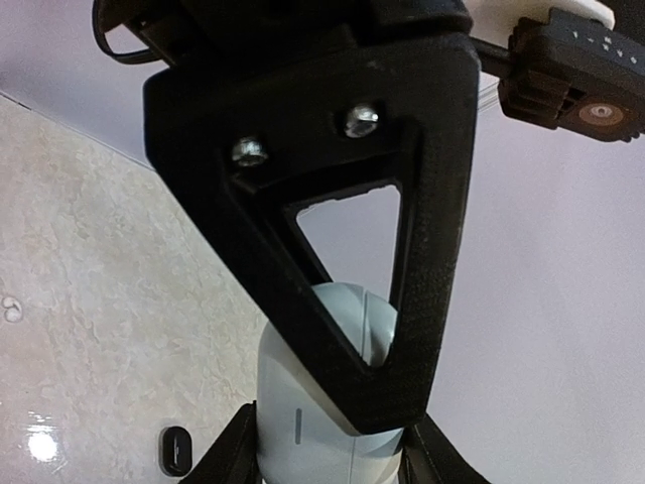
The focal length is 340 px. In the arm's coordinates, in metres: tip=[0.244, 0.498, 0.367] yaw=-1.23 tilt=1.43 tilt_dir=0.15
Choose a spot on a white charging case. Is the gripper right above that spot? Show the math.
White charging case: pixel (303, 403)
Going straight down, the gripper lands at: (49, 456)
Error right in the image: about -0.022 m (measured parallel to the ground, though from here the point appears right of the landing spot)
Error up in the image: about -0.006 m (measured parallel to the ground, though from here the point appears above the landing spot)
Image right, in the arm's axes = (cos(yaw), sin(yaw)) = (cos(-1.23), sin(-1.23)) = (0.334, -0.942)
Image up, in the arm's axes = (-sin(yaw), cos(yaw)) = (0.942, 0.334)
Move = error right * image right + error up * image up = -0.022 * (0.334, -0.942) + (-0.006) * (0.942, 0.334) = (-0.013, 0.019) m
Target = tip + move = (0.244, 0.498) + (-0.013, 0.019) = (0.231, 0.517) m
Distance to move = sqrt((-0.013)^2 + 0.019^2) = 0.023 m
Lined up (within 0.02 m)? 0.023 >= 0.02, so no
